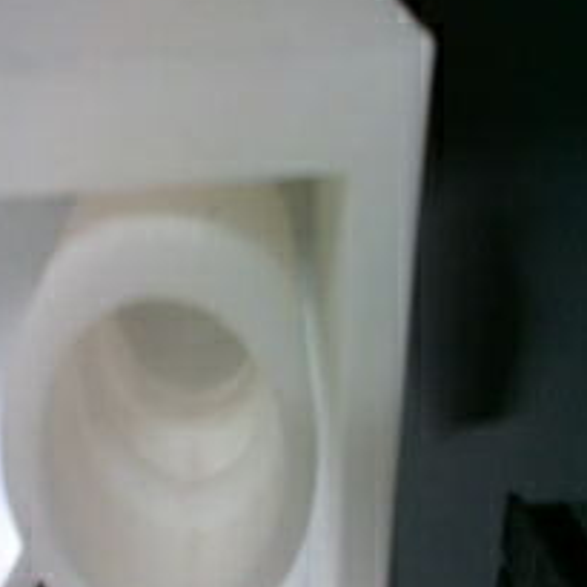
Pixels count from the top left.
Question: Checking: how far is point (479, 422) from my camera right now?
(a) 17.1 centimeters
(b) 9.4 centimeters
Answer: b

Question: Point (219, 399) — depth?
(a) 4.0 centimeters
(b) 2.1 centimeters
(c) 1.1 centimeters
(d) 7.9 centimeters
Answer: d

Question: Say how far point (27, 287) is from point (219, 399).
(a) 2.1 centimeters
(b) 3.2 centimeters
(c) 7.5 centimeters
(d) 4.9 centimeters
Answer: b

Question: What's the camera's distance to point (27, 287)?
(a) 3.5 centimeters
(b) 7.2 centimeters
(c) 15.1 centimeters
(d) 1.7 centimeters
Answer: b

